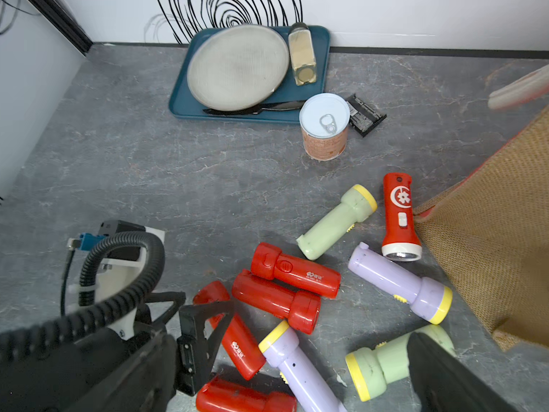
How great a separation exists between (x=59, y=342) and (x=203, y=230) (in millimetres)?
275

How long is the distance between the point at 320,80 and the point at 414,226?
0.986 feet

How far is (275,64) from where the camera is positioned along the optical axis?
0.47 metres

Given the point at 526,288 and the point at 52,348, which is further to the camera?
the point at 526,288

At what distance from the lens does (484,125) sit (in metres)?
0.36

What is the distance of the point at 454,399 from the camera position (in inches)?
2.58

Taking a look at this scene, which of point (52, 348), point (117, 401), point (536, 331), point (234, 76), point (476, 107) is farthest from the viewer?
point (234, 76)

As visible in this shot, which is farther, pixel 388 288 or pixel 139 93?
pixel 139 93

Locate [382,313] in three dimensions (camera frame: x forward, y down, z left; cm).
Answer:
(31.1, 13.4, -14.6)

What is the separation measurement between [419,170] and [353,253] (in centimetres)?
17.0

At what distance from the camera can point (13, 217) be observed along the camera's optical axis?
20.05 inches

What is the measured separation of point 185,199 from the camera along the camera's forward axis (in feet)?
1.43

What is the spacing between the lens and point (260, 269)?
1.071 ft

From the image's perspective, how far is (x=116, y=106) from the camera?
0.55 m

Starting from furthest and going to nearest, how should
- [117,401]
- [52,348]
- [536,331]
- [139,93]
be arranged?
[139,93] > [536,331] > [52,348] > [117,401]

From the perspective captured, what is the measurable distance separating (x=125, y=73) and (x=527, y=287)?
78.3 cm

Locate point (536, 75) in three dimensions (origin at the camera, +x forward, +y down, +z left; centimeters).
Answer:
(17.2, -9.4, -20.3)

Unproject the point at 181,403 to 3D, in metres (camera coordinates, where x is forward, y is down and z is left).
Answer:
(0.334, 0.250, 0.125)

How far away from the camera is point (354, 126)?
0.40 m

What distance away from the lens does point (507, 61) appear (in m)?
0.39

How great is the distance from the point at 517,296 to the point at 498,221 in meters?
0.09

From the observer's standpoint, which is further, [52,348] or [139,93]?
[139,93]

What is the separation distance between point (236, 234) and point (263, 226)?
1.80 inches
